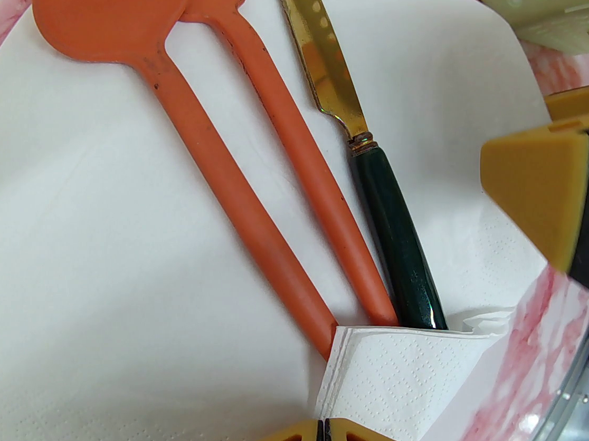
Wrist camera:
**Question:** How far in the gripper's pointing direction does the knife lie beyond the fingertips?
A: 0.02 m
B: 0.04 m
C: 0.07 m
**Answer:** A: 0.02 m

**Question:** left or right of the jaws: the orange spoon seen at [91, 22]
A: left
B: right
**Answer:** A: left

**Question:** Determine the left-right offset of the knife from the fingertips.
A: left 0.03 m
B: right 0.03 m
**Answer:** B: right 0.03 m

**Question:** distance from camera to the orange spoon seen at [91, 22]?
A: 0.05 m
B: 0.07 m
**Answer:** A: 0.05 m

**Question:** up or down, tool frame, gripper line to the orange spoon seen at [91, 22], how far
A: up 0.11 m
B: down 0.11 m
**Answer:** A: up 0.11 m

